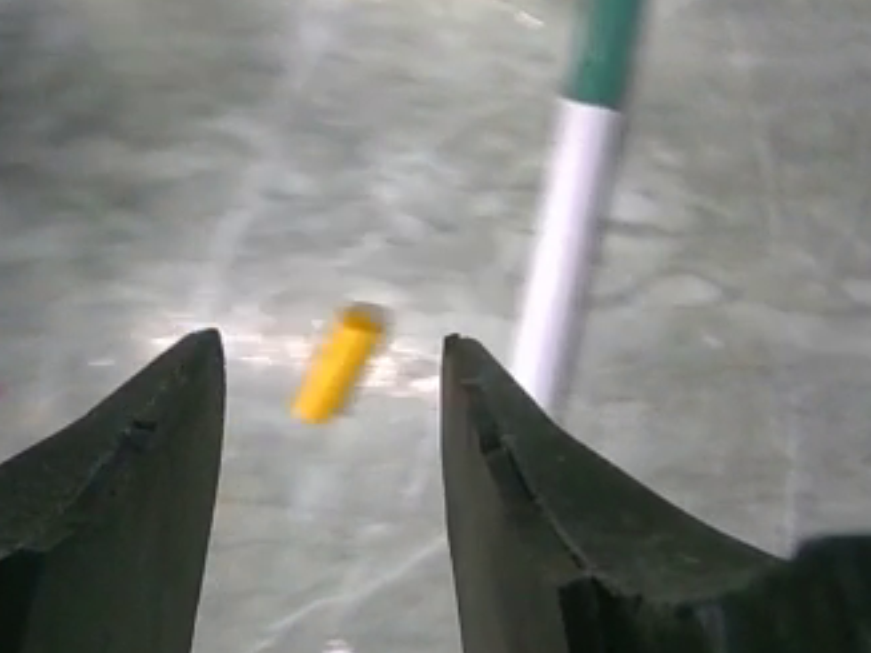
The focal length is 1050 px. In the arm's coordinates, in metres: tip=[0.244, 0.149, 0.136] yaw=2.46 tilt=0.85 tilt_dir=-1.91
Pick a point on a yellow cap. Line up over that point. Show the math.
Yellow cap: pixel (334, 371)
Going straight down, the gripper lands at: (524, 261)
Gap right in the image ≈ -0.048 m
Gap up in the image ≈ -0.030 m
Image right, in the arm's axes = (cos(yaw), sin(yaw)) = (cos(2.46), sin(2.46)) = (-0.777, 0.630)
Image up, in the arm's axes = (-sin(yaw), cos(yaw)) = (-0.630, -0.777)
Move = gap right * image right + gap up * image up = -0.048 * (-0.777, 0.630) + (-0.030) * (-0.630, -0.777) = (0.056, -0.007) m
Target = tip + move = (0.244, 0.149) + (0.056, -0.007) = (0.300, 0.142) m
Length of the move = sqrt(0.056^2 + (-0.007)^2) = 0.056 m
Lined up before the move (within 0.02 m)? 0.056 >= 0.02, so no
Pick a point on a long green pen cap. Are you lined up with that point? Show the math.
Long green pen cap: pixel (600, 78)
Going straight down, the gripper lands at: (524, 261)
Gap right in the image ≈ 0.019 m
Gap up in the image ≈ 0.045 m
Image right, in the arm's axes = (cos(yaw), sin(yaw)) = (cos(2.46), sin(2.46)) = (-0.777, 0.630)
Image up, in the arm's axes = (-sin(yaw), cos(yaw)) = (-0.630, -0.777)
Move = gap right * image right + gap up * image up = 0.019 * (-0.777, 0.630) + 0.045 * (-0.630, -0.777) = (-0.043, -0.023) m
Target = tip + move = (0.244, 0.149) + (-0.043, -0.023) = (0.201, 0.126) m
Length of the move = sqrt((-0.043)^2 + (-0.023)^2) = 0.049 m
Lined up (within 0.02 m)? 0.049 >= 0.02, so no
